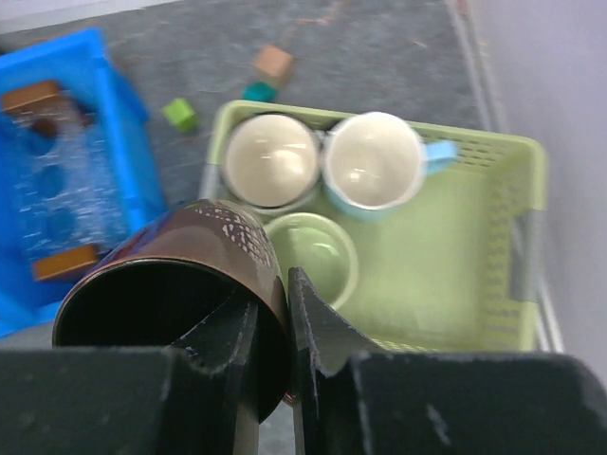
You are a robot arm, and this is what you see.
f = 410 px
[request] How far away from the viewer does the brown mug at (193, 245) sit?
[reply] about 11.0cm
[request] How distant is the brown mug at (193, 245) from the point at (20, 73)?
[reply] about 37.9cm
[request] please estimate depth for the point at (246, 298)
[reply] about 10.6cm
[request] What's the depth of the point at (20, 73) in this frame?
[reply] about 36.7cm
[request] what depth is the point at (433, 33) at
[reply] about 48.3cm
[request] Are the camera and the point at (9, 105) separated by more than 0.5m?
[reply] no
